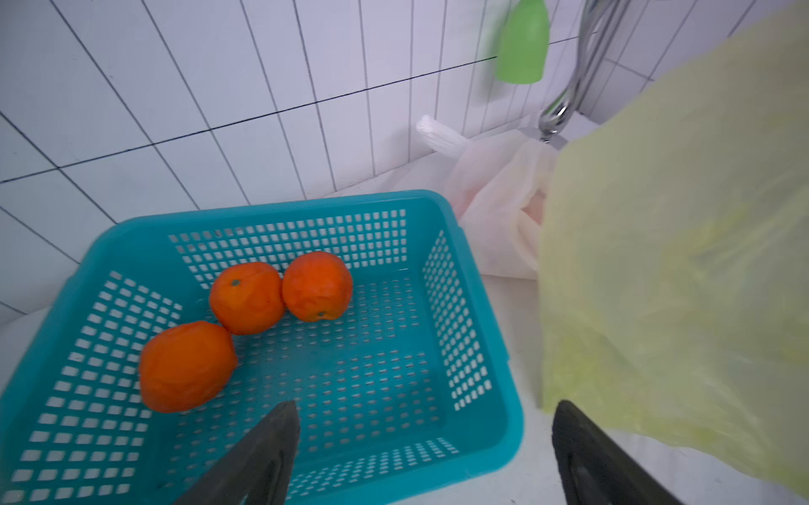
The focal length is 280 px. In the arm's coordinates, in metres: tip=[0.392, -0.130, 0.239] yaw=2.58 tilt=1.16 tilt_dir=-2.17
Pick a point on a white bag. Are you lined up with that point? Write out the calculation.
White bag: pixel (495, 186)
Where the gripper would land if lowered straight down: (402, 460)
Error right in the image: about 0.098 m
Error up in the image: about 0.247 m
Image right, in the arm's axes = (cos(yaw), sin(yaw)) = (cos(2.58), sin(2.58)) = (-0.846, 0.533)
Image up, in the arm's axes = (-sin(yaw), cos(yaw)) = (-0.533, -0.846)
Move = error right * image right + error up * image up = 0.098 * (-0.846, 0.533) + 0.247 * (-0.533, -0.846) = (-0.215, -0.157) m
Goal = tip + move = (0.392, -0.130) + (-0.215, -0.157) = (0.177, -0.287) m
Length of the move = sqrt((-0.215)^2 + (-0.157)^2) = 0.266 m
Lined up (within 0.02 m)? 0.266 >= 0.02, so no
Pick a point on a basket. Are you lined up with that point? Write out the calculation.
Basket: pixel (394, 376)
Where the gripper would land if lowered straight down: (402, 460)
Error right in the image: about -0.008 m
Error up in the image: about 0.079 m
Image right, in the arm's axes = (cos(yaw), sin(yaw)) = (cos(2.58), sin(2.58)) = (-0.846, 0.533)
Image up, in the arm's axes = (-sin(yaw), cos(yaw)) = (-0.533, -0.846)
Move = error right * image right + error up * image up = -0.008 * (-0.846, 0.533) + 0.079 * (-0.533, -0.846) = (-0.035, -0.071) m
Goal = tip + move = (0.392, -0.130) + (-0.035, -0.071) = (0.357, -0.201) m
Length of the move = sqrt((-0.035)^2 + (-0.071)^2) = 0.079 m
Lined up (within 0.02 m)? 0.079 >= 0.02, so no
